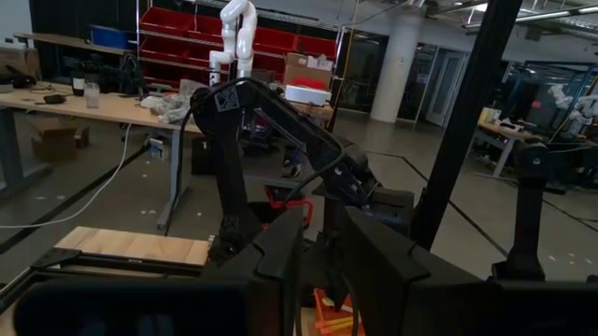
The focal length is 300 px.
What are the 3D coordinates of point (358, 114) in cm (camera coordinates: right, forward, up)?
(119.9, 632.1, 117.7)

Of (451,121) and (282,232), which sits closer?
(282,232)

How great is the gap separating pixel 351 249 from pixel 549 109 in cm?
643.1

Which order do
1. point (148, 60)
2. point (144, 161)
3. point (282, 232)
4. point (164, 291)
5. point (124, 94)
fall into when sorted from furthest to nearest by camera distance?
point (148, 60) > point (144, 161) > point (124, 94) > point (282, 232) > point (164, 291)

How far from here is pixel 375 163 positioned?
436.2cm

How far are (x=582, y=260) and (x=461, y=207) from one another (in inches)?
43.53

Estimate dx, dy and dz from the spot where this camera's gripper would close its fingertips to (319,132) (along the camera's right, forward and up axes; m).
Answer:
(0.017, 0.350, 0.078)

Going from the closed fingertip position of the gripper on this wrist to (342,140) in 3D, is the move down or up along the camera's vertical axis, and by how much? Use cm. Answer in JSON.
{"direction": "up", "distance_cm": 6.6}

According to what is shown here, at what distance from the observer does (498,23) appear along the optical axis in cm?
45.2

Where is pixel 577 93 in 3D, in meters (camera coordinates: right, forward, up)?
(4.329, 4.680, 1.202)

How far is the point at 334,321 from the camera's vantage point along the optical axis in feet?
1.794

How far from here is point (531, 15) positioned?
4809 mm

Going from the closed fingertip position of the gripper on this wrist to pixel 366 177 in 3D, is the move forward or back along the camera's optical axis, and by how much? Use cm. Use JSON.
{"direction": "forward", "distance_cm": 35.3}

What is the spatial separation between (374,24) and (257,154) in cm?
403.7

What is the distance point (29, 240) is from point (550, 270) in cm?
391.9

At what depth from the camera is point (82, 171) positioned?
2.812 metres

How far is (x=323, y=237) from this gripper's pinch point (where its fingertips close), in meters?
0.372

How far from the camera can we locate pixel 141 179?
9.339 feet

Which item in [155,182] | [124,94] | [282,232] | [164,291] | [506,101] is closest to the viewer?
[164,291]

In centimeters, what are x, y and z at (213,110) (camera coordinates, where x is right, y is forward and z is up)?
(-14.3, 49.5, 9.8)

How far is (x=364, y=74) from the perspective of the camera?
5.766 metres

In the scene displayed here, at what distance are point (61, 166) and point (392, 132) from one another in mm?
5097

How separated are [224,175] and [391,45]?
578.2cm

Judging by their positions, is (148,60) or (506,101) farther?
(506,101)

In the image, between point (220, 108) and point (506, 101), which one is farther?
point (506, 101)

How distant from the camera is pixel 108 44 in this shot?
4.031 m

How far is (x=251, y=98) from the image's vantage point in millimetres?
477
